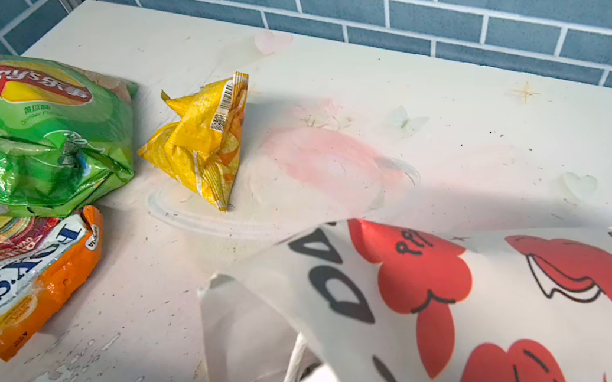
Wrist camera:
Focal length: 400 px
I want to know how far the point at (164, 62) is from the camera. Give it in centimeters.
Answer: 58.7 centimeters
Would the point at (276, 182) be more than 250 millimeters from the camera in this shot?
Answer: yep
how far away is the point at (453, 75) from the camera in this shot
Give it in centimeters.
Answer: 47.8 centimeters
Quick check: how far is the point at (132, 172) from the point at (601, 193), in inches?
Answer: 18.2 inches
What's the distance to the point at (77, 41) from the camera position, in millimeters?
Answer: 648 millimeters
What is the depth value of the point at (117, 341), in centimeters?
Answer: 36.0 centimeters
